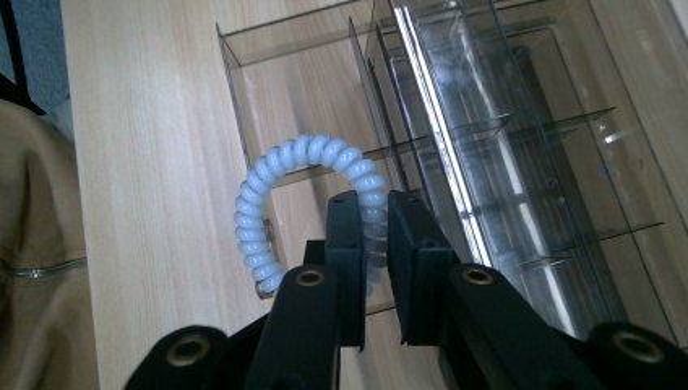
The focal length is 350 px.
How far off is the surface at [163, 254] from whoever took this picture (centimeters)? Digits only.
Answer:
24.4
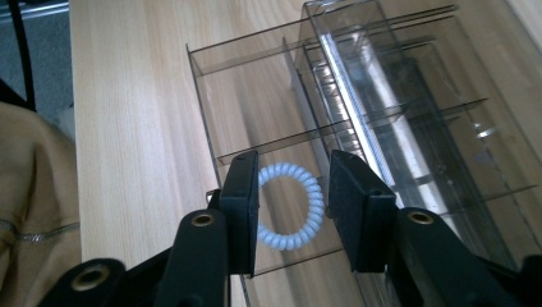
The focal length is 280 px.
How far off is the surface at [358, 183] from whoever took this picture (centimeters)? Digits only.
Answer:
7.8
